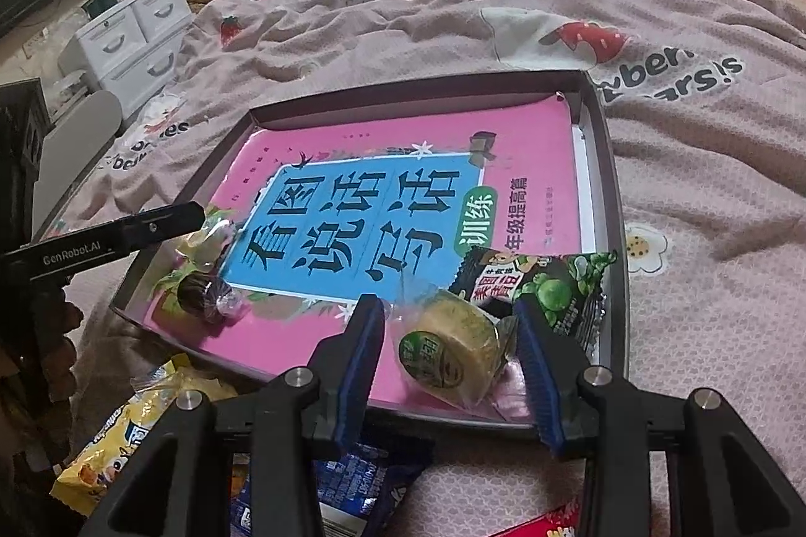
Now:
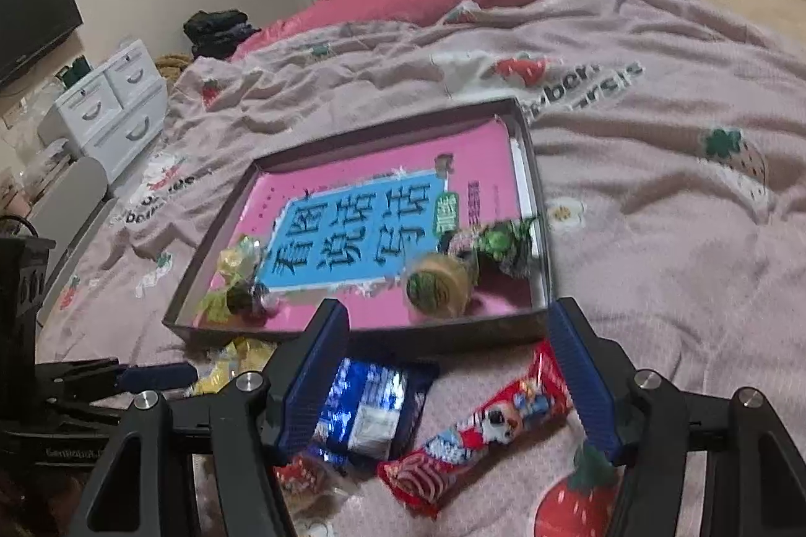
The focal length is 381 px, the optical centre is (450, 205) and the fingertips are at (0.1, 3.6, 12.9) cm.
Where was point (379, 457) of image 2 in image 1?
out of view
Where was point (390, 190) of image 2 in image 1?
[405, 173]
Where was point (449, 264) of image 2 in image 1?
[470, 326]
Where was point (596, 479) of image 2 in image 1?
out of view
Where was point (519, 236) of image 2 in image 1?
[584, 287]
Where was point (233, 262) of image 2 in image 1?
[193, 243]
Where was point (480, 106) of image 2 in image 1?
[538, 74]
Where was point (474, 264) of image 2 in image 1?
[510, 331]
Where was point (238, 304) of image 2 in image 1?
[190, 302]
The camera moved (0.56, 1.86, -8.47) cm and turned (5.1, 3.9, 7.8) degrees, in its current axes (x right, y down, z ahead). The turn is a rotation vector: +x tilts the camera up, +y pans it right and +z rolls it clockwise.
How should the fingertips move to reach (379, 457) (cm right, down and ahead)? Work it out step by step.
Match in image 1: out of view, so can't triangulate
Depth: about 15.6 cm
Right of the camera: about -3.5 cm
Down from the camera: about 12.4 cm
Offset = (right, down, depth) - fingertips = (-3.5, 12.4, 15.6) - (0.1, 3.6, 12.9) = (-3.6, 8.8, 2.7) cm
Between the fingers? no
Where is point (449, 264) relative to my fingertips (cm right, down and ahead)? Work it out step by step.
Match in image 1: (470, 326)
Lens distortion: small
With the camera's turn undone = (470, 326) rotated by (-5.1, -3.9, -7.8) degrees = (463, 362)
Disparity in y = 362 - 264 = 98 px
Pixels from centre = 362 - 205 = 157 px
Depth = (focal length * move down - pixels from centre * move ahead) / disparity = (381 * 1.86 - 157 * (-8.47)) / 98 = (708.66 - (-1329.79)) / 98 = 2038.45 / 98 = 20.8 cm
Right of the camera = (x - centre x) * depth / focal length = (449 - 450) * 20.8 / 381 = -0.1 cm
Down from the camera = (y - centre y) * depth / focal length = (264 - 205) * 20.8 / 381 = 3.2 cm
Offset = (right, down, depth) - fingertips = (-0.1, 3.2, 20.8) - (0.1, 3.6, 12.9) = (-0.2, -0.4, 7.9) cm
Between the fingers? no
